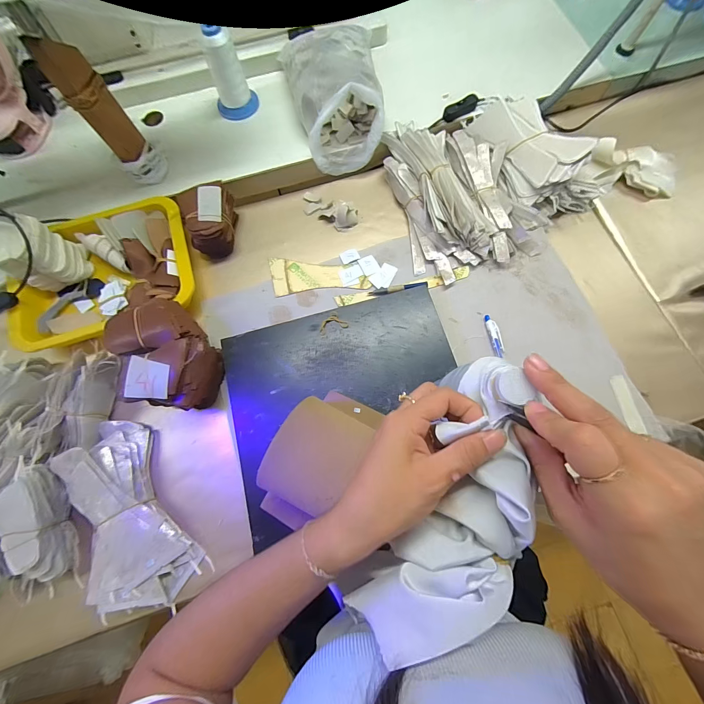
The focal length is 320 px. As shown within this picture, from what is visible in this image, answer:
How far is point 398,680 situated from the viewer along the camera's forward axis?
7.77 inches

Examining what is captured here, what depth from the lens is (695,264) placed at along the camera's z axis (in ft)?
1.567

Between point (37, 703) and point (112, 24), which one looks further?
point (37, 703)

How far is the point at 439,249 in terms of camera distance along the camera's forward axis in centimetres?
48.3

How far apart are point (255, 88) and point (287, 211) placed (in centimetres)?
23.6

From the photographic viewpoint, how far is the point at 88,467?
0.385 meters

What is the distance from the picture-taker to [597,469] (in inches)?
6.26

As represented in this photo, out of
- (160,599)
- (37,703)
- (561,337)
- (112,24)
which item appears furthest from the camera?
(37,703)

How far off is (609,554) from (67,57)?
25.90 inches

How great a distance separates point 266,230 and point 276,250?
42mm

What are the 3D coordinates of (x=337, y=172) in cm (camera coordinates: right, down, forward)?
(-2.3, -29.9, 52.9)

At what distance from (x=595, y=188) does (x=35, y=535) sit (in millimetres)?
859

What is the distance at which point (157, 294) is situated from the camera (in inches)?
17.57

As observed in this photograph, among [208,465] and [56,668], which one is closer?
[208,465]

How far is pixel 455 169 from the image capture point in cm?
50.6

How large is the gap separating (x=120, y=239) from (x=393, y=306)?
408 mm

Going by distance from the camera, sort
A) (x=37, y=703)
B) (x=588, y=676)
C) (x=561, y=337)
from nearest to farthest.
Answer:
(x=588, y=676), (x=561, y=337), (x=37, y=703)

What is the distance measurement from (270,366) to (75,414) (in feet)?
0.785

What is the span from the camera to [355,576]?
0.250 m

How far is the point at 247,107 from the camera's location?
542 mm

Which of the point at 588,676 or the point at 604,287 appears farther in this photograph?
the point at 604,287

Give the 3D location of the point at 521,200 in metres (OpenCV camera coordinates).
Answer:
(0.259, -0.231, 0.486)

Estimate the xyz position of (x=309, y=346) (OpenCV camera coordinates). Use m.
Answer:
(-0.058, -0.007, 0.434)
